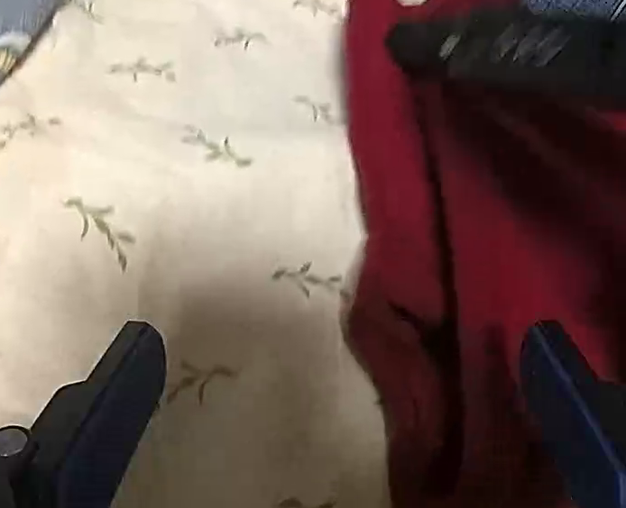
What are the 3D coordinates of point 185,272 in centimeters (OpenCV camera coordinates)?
(-3.8, 0.6, 16.2)

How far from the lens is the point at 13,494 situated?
6.7cm

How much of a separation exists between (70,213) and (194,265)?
4.1cm

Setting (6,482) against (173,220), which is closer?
(6,482)

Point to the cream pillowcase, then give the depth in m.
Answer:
(188, 168), 0.182 m

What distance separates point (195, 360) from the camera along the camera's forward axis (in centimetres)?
15.0

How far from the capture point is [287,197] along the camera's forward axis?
0.624ft

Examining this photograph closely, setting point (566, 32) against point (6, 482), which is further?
point (566, 32)

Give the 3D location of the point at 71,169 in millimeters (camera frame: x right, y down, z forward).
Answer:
(-78, -25, 165)

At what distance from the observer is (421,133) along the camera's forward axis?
0.515 feet

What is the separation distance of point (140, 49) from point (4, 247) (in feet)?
0.346

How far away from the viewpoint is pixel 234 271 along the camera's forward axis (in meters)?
0.168

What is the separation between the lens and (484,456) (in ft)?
0.414

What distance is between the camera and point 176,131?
0.190 meters

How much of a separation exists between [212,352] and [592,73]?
11.9 centimetres

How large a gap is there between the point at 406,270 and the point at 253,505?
0.075 metres

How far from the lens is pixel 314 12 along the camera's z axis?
0.870ft

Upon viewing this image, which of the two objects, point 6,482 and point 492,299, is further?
point 492,299
